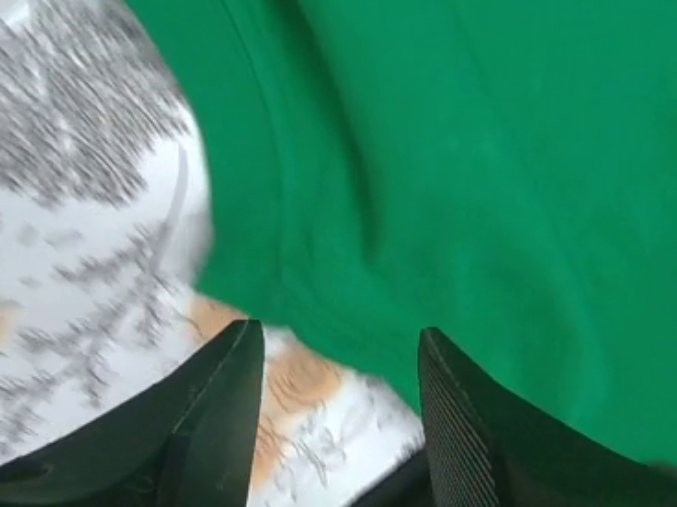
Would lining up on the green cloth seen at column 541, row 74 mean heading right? yes
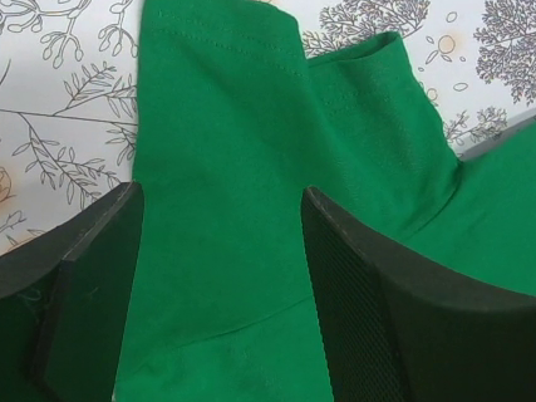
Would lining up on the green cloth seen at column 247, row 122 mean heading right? yes
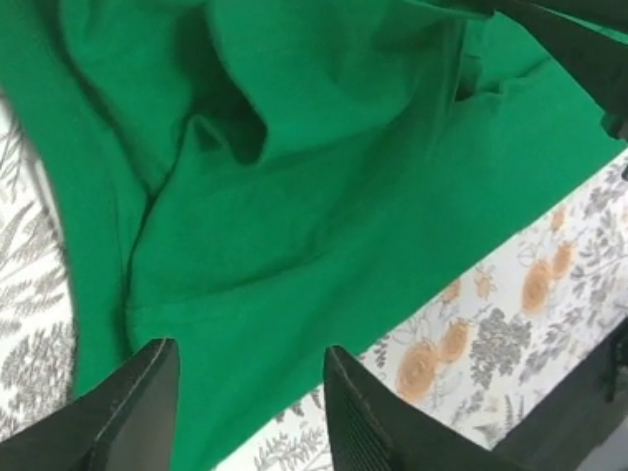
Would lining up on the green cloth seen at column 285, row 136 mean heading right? yes
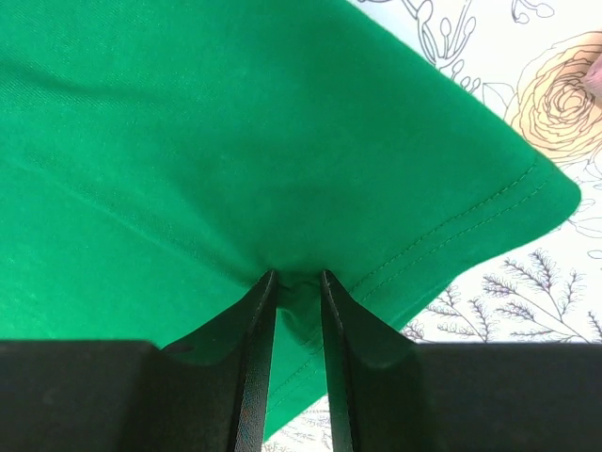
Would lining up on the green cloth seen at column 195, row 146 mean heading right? no
